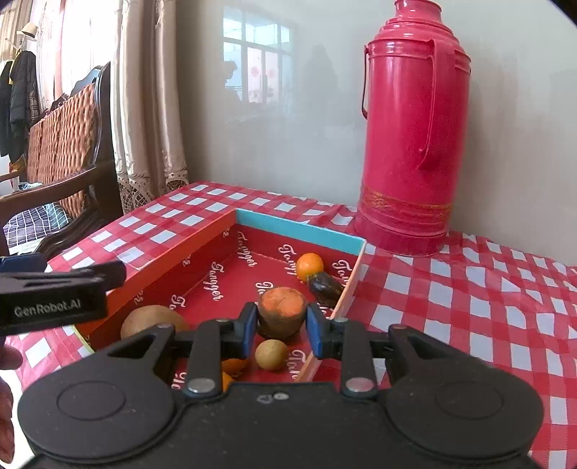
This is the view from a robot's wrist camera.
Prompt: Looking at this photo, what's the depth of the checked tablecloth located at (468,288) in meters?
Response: 0.278 metres

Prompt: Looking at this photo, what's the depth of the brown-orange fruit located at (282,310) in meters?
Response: 0.128 metres

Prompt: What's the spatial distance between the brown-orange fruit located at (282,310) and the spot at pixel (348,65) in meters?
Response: 0.460 metres

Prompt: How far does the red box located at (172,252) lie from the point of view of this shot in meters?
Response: 0.254 metres

